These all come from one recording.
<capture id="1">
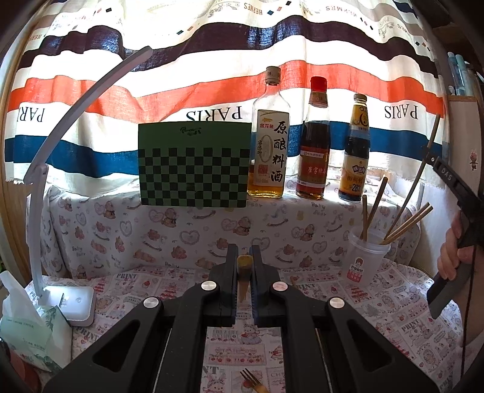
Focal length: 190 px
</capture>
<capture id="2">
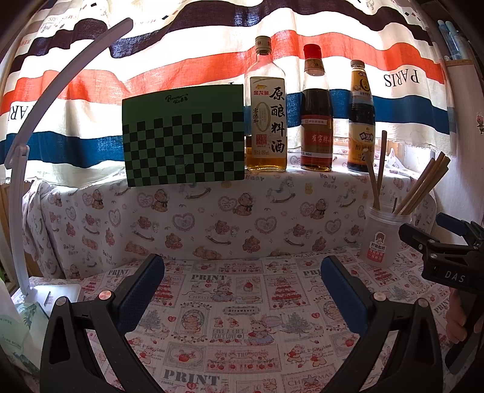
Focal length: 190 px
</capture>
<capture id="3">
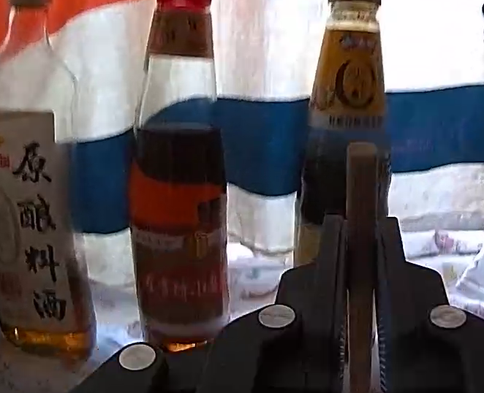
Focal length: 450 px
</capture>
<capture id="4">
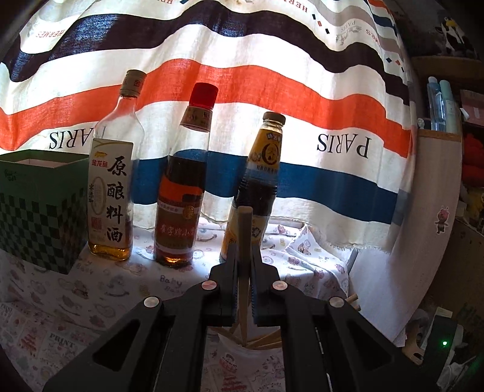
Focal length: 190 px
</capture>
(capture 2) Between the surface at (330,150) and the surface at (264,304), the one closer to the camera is the surface at (264,304).
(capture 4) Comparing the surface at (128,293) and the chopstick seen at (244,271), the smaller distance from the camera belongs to the chopstick seen at (244,271).
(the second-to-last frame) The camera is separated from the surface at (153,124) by 26 cm.
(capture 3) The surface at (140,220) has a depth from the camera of 27 cm.
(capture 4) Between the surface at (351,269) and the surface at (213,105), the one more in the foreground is the surface at (213,105).
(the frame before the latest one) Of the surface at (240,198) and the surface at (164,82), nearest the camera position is the surface at (164,82).
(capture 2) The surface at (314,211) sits 30 cm from the camera.
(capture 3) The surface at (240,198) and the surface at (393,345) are 24 cm apart.
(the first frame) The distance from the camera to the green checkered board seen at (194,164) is 26 cm.
